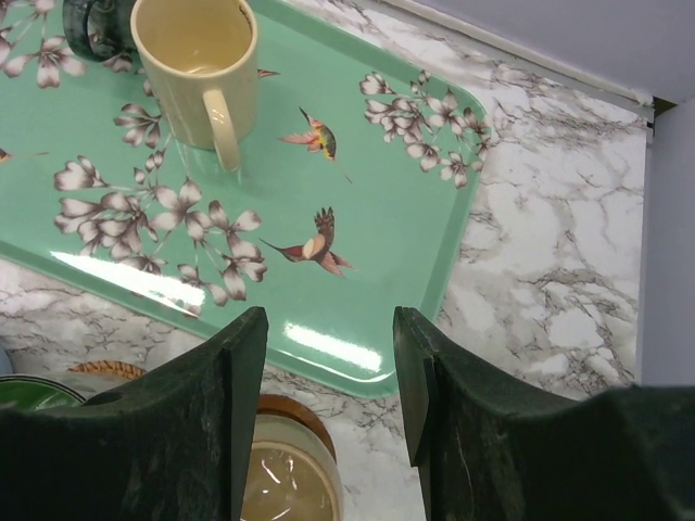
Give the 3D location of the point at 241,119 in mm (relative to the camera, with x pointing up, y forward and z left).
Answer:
(115, 344, 87)

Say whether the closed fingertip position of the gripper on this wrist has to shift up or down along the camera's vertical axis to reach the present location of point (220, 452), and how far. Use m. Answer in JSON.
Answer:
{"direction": "down", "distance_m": 0.023}

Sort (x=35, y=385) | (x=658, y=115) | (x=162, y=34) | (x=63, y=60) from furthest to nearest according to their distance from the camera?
(x=658, y=115) > (x=63, y=60) > (x=162, y=34) > (x=35, y=385)

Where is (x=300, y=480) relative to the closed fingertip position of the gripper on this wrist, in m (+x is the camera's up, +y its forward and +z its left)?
(-0.129, 0.137, 0.026)

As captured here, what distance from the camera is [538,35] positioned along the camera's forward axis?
46.7 centimetres

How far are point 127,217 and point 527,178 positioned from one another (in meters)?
0.372

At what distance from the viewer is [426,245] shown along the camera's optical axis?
386 mm

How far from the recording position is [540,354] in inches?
15.31

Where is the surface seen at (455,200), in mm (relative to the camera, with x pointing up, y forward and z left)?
(59, 403, -100)

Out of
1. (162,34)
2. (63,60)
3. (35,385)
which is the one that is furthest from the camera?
(63,60)

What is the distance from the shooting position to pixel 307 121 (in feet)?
1.278

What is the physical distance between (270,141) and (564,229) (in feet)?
0.979

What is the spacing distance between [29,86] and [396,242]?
0.329 metres

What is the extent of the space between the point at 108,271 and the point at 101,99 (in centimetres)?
14.8

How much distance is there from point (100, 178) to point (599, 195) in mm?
476

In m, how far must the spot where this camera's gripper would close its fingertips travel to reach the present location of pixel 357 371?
0.211

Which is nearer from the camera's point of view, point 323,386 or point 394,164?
point 323,386

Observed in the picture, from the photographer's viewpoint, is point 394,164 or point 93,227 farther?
point 394,164

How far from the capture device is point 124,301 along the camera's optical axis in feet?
1.043

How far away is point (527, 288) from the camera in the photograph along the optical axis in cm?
40.2

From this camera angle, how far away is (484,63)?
1.499 ft

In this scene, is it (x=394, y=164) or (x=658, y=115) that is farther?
(x=658, y=115)

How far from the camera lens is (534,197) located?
42.9cm

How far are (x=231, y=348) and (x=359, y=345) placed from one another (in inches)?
10.11

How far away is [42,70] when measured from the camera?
1.146ft

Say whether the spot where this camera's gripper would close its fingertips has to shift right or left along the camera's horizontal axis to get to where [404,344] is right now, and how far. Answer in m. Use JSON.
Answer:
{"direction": "right", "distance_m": 0.023}

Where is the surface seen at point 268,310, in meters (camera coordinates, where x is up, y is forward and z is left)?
(-0.039, 0.343, 0.065)
